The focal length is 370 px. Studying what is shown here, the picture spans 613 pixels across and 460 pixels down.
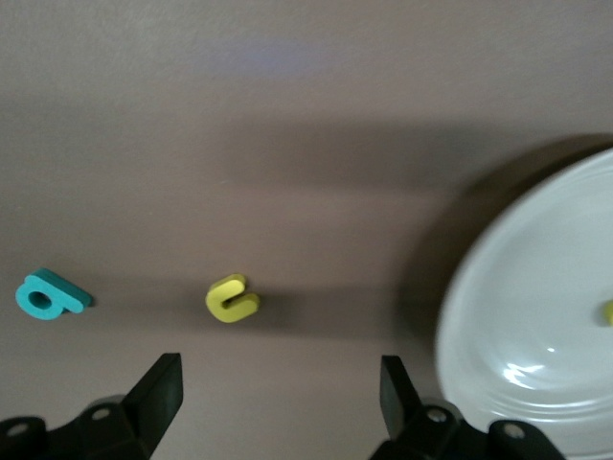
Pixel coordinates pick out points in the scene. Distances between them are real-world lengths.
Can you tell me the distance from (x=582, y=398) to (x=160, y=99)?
0.988ft

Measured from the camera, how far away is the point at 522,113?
17.3cm

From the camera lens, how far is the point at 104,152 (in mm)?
175

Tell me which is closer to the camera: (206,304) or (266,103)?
(266,103)

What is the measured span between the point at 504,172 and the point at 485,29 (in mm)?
67

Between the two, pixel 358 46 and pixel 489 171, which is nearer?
pixel 358 46

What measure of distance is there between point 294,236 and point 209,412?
0.444 ft

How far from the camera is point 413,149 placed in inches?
7.02

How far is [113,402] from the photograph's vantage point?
0.120 meters

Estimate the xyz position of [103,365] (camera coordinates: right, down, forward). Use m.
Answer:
(-0.124, 0.081, 0.222)

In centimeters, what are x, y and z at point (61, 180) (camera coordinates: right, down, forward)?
(-12.1, -2.5, 18.0)

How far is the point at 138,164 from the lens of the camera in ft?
0.583

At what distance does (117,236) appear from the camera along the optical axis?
7.53 inches

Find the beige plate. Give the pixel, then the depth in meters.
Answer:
(536, 326), 0.214 meters

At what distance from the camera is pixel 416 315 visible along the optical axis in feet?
0.699

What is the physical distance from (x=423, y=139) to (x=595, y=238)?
0.109 metres

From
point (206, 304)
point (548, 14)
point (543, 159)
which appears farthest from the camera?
point (206, 304)

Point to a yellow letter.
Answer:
(608, 311)

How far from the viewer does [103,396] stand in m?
0.231
